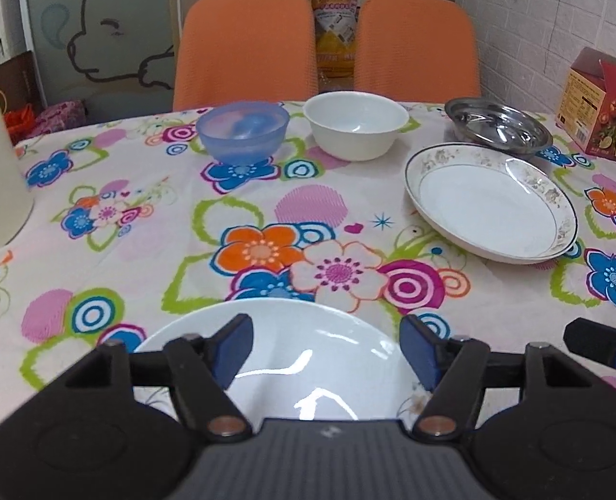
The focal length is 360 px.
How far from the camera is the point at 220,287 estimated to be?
261 mm

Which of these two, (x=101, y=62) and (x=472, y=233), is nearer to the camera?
(x=472, y=233)

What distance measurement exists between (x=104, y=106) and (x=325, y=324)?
1.62m

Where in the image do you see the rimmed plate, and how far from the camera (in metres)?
(492,210), 0.327 metres

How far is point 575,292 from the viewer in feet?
0.81

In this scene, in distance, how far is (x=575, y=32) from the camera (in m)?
0.58

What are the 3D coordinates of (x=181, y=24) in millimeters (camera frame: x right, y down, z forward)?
(-477, -802, 1056)

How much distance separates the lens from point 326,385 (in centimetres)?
20.1

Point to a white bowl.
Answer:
[355, 130]

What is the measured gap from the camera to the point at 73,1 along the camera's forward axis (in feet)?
3.19

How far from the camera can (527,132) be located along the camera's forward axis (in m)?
0.39

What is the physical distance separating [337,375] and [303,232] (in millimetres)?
135

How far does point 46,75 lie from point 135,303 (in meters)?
1.64

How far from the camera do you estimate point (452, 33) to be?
821mm

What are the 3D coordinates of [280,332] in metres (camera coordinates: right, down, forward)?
(-0.016, 0.049, 0.209)

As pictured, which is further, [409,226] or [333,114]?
[333,114]

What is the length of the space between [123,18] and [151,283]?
55.62 inches

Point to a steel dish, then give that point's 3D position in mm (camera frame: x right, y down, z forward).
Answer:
[497, 130], at (250, -158, 412)

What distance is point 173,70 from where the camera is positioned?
1.30 m

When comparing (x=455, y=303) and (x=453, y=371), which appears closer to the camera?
(x=453, y=371)

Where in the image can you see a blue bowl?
(242, 131)
